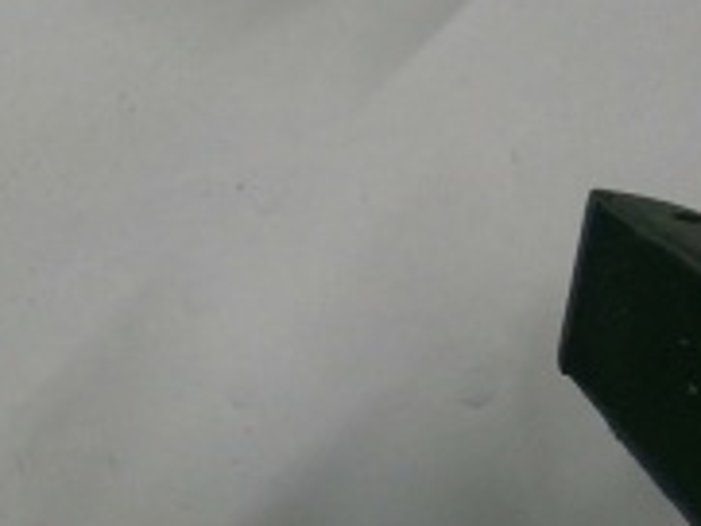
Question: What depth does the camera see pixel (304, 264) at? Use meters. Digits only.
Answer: 0.146

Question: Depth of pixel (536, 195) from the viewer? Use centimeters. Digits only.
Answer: 14.6

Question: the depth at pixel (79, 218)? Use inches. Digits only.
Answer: 6.4

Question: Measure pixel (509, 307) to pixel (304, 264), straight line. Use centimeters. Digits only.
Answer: 3.5

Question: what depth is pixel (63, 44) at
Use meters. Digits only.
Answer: 0.200

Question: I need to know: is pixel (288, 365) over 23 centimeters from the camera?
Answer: no

